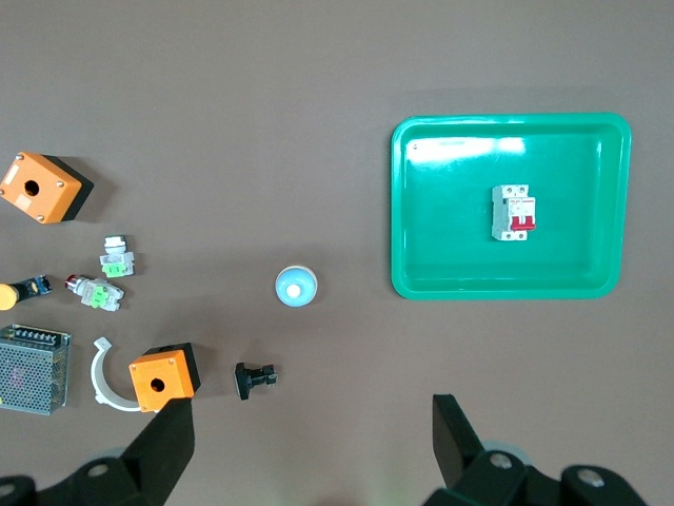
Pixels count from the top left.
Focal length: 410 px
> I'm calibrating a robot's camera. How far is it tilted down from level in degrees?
81
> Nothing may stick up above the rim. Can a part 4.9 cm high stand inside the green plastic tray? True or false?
False
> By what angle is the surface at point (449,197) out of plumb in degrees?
90
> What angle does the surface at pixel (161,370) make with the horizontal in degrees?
2
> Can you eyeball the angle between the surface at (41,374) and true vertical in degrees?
89
